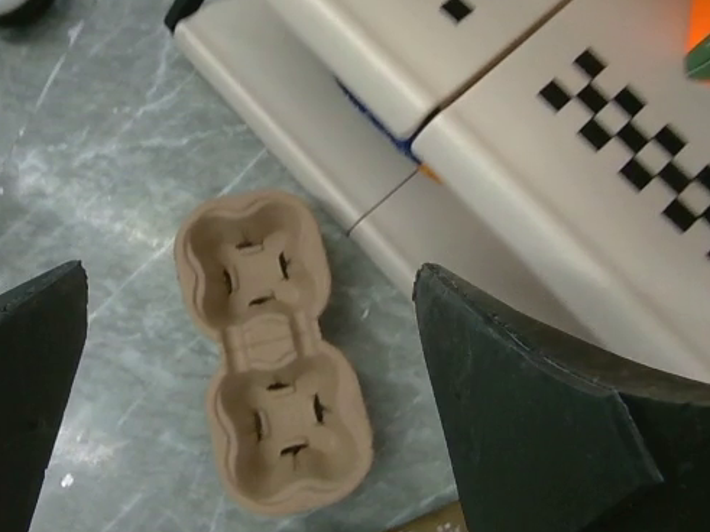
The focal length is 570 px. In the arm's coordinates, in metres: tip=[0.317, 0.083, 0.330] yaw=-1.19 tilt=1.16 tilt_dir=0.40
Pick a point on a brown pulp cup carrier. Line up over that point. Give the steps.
Brown pulp cup carrier: at (285, 405)
Where the gripper would land: (281, 331)
Offset right in the image ≈ 0.001 m
Offset up in the image ≈ -0.050 m
Image right, in the arm's axes = (cos(yaw), sin(yaw)) = (cos(-1.19), sin(-1.19)) = (0.372, -0.928)
Image up, in the arm's axes = (-sin(yaw), cos(yaw)) = (0.928, 0.372)
Move = offset right * image right + offset up * image up = 0.001 * (0.372, -0.928) + (-0.050) * (0.928, 0.372) = (-0.046, -0.020) m
Target = tip + move = (0.317, 0.083) + (-0.046, -0.020) = (0.271, 0.063) m
Distance to move = sqrt((-0.046)^2 + (-0.020)^2) = 0.050 m
Lined up before moving (within 0.02 m)? 0.050 >= 0.02, so no
